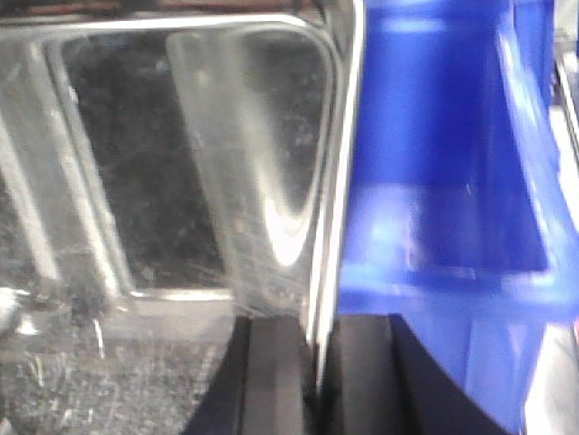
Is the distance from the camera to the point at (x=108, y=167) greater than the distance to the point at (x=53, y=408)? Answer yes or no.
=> yes
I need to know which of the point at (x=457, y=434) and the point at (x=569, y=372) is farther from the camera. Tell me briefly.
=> The point at (x=569, y=372) is the farther one.
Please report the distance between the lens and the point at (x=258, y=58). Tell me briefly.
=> Approximately 0.220 m.
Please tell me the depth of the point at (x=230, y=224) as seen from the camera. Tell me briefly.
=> Approximately 0.224 m.
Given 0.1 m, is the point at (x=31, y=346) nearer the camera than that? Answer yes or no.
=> no
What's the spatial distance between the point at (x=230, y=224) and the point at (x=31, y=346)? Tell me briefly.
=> approx 0.089 m
